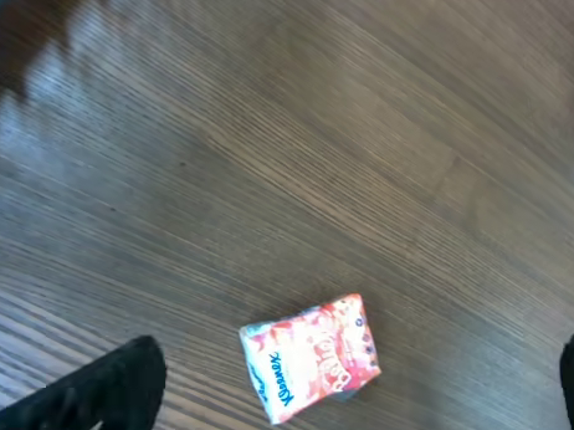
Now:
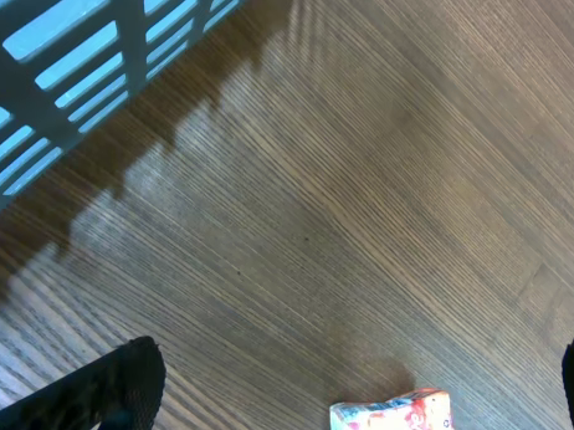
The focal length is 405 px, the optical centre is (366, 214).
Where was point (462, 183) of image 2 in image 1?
[352, 85]
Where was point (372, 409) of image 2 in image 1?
[278, 321]
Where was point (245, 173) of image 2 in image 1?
[97, 104]
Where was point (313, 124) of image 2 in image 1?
[167, 43]
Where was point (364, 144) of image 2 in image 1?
[231, 58]
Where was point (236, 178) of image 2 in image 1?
[88, 110]
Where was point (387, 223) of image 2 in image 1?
[272, 136]
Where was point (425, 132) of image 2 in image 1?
[300, 37]
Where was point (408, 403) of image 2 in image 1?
[316, 309]
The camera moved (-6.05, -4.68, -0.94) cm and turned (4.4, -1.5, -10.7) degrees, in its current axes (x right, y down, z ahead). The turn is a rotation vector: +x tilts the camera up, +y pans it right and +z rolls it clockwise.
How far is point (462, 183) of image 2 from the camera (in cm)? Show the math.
Match in image 1: (352, 85)
Lens distortion: small
Without the rotation = (352, 85) rotated by (-4.4, 1.5, 10.7) degrees = (384, 119)
Disparity in x = 384 − 462 = -78 px
Pixels from centre = 384 − 366 = 18 px
Depth = (focal length × move right − pixels from centre × move ahead) ÷ disparity = (405 × (-6.05) − 18 × (-0.94)) ÷ (-78) = (-2450.25 − (-16.92)) ÷ (-78) = -2433.33 ÷ (-78) = 31.2 cm
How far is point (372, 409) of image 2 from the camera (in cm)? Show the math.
Match in image 1: (278, 321)
Lens distortion: small
Without the rotation = (278, 321) rotated by (-4.4, 1.5, 10.7) degrees = (266, 336)
Disparity in x = 266 − 372 = -106 px
Pixels from centre = 266 − 366 = -100 px
Depth = (focal length × move right − pixels from centre × move ahead) ÷ disparity = (405 × (-6.05) − (-100) × (-0.94)) ÷ (-106) = (-2450.25 − 94) ÷ (-106) = -2544.25 ÷ (-106) = 24.0 cm
